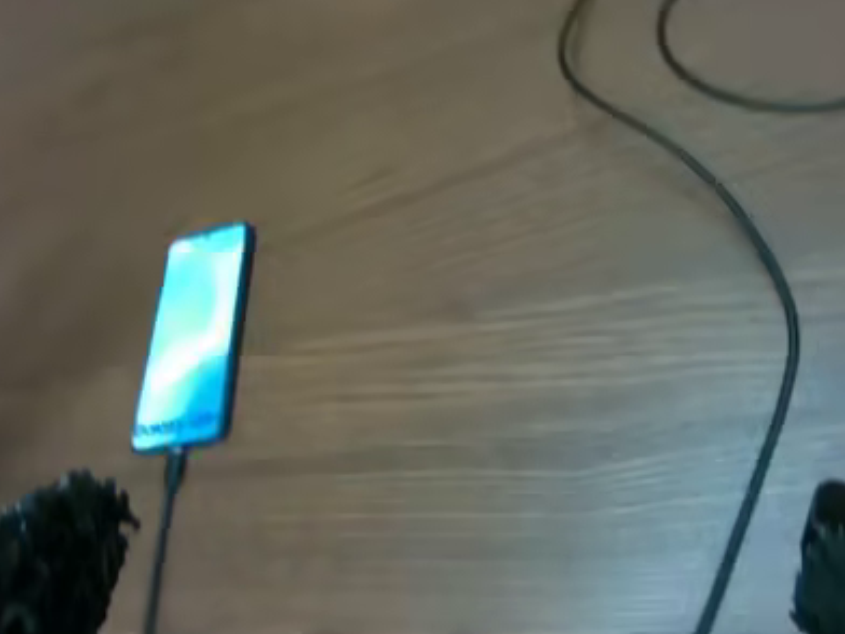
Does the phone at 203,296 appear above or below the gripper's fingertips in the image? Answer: above
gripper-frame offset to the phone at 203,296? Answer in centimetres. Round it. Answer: left: 19 cm, down: 16 cm, forward: 36 cm
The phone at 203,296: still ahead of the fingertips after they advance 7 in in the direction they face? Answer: yep
